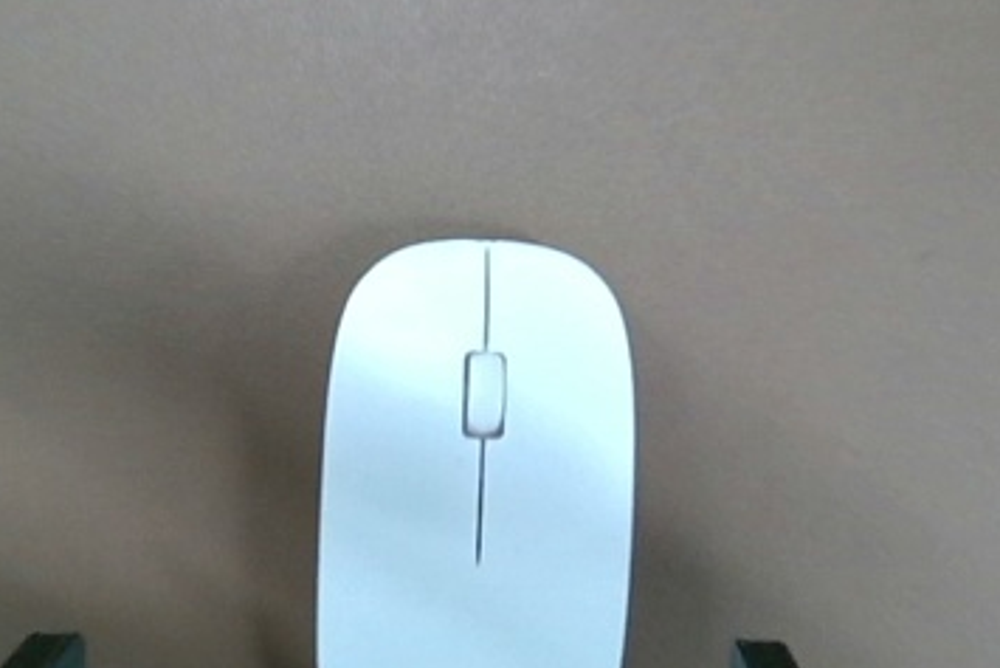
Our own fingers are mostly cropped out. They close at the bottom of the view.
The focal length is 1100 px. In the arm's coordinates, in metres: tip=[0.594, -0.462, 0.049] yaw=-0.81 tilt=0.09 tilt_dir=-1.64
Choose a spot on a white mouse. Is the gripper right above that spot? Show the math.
White mouse: pixel (477, 520)
Spot straight below the gripper: (411, 553)
Gap right in the image ≈ 0.012 m
Gap up in the image ≈ 0.005 m
Image right, in the arm's axes = (cos(yaw), sin(yaw)) = (cos(-0.81), sin(-0.81)) = (0.689, -0.724)
Image up, in the arm's axes = (-sin(yaw), cos(yaw)) = (0.724, 0.689)
Move = gap right × image right + gap up × image up = 0.012 × (0.689, -0.724) + 0.005 × (0.724, 0.689) = (0.012, -0.005) m
Goal = tip + move = (0.594, -0.462) + (0.012, -0.005) = (0.606, -0.467) m
Length of the move = √(0.012² + (-0.005)²) = 0.013 m
Lined up (within 0.02 m)? 0.013 < 0.02, so yes
